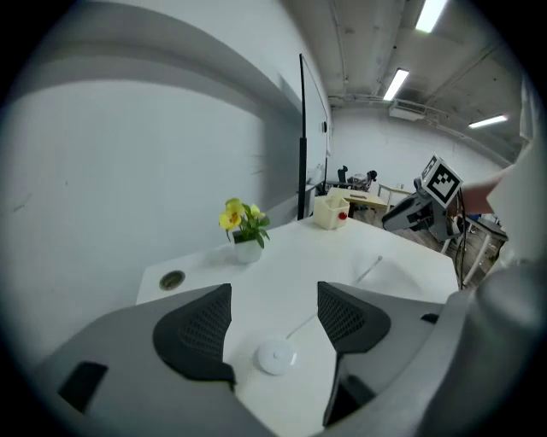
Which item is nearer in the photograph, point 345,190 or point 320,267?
point 320,267

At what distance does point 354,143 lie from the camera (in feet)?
11.08

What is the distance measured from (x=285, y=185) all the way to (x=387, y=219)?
1.08 m

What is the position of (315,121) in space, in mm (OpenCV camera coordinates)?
(336, -768, 837)

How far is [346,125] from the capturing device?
3.34 m

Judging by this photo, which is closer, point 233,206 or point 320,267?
point 233,206

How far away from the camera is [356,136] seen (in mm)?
3284

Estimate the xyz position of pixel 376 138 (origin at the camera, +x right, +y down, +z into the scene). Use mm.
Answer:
(3236, -2538, 2985)

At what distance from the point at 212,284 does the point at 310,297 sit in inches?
8.09

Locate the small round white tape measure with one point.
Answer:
(275,357)

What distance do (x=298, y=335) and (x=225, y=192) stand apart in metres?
0.64

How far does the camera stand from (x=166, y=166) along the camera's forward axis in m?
0.35

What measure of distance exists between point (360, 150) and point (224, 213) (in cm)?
473.5

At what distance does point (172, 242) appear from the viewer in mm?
425

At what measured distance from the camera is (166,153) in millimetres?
341

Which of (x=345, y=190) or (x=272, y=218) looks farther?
(x=345, y=190)

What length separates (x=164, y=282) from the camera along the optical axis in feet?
0.76

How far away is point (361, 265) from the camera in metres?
0.29
